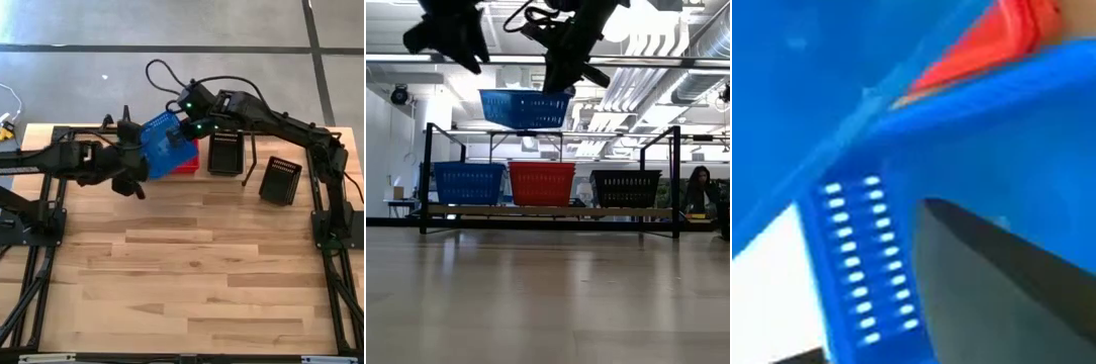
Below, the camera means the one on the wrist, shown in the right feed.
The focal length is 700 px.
distance from camera to the lifted basket @ (758, 1)?
roughly 206 millimetres
Guess how far the spot at pixel (1069, 242) is from the lens.
roughly 322 millimetres
Which is closer to the camera if you compare the spot at pixel (784, 35) and the spot at pixel (1060, 187)?
the spot at pixel (784, 35)
Guess how far the spot at pixel (1062, 16) is from the lens.
roughly 314 millimetres
